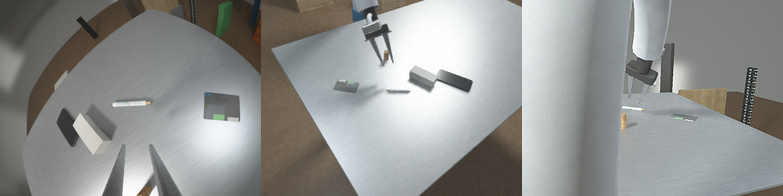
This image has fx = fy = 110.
Along the camera's viewing axis, the card seen at (221, 107) is 15 centimeters out.
Straight-line distance, the card seen at (221, 107) to the pencil seen at (131, 103): 19 centimeters.
In this image, the depth of the cylinder seen at (145, 191) is roughly 14 centimeters.
From where the picture was taken, the point at (154, 5) is about 88 centimeters away.
